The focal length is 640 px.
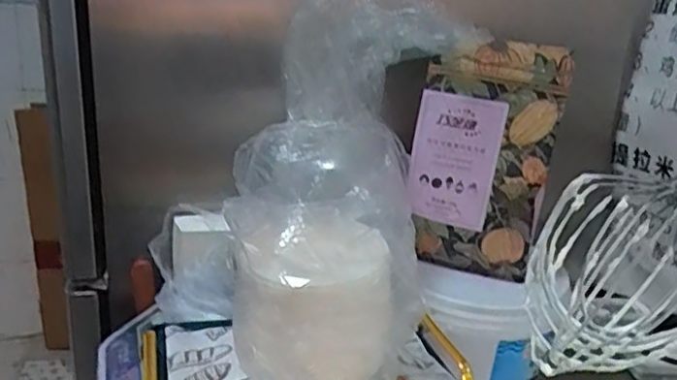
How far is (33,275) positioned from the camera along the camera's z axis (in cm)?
203.3

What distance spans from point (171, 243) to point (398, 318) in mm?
355

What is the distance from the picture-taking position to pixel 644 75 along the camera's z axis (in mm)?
923

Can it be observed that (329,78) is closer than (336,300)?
No

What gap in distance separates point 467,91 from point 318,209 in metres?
0.31

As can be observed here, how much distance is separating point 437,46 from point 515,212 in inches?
8.63

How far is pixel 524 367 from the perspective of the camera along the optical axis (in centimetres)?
75.9

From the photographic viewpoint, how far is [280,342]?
538 mm

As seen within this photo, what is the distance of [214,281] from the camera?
0.74 m

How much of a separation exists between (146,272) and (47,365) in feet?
4.55

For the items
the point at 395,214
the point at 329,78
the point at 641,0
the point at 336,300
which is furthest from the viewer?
the point at 641,0

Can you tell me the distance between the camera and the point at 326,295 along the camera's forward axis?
525 millimetres

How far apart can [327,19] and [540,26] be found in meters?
0.51

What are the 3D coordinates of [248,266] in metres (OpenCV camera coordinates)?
(-0.078, 0.066, 0.553)

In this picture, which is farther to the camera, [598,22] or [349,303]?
[598,22]

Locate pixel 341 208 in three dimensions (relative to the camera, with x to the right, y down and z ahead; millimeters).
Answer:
(3, 17, 569)

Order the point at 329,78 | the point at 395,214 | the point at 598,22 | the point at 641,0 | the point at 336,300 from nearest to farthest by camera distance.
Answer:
1. the point at 336,300
2. the point at 395,214
3. the point at 329,78
4. the point at 641,0
5. the point at 598,22

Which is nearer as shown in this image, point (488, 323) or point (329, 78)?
point (488, 323)

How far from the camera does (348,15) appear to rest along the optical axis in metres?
0.74

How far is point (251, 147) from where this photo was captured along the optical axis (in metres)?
0.72

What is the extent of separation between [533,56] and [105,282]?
0.62 m

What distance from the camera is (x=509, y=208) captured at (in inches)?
29.71

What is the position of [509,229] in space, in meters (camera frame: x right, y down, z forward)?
(0.205, 0.047, 0.762)
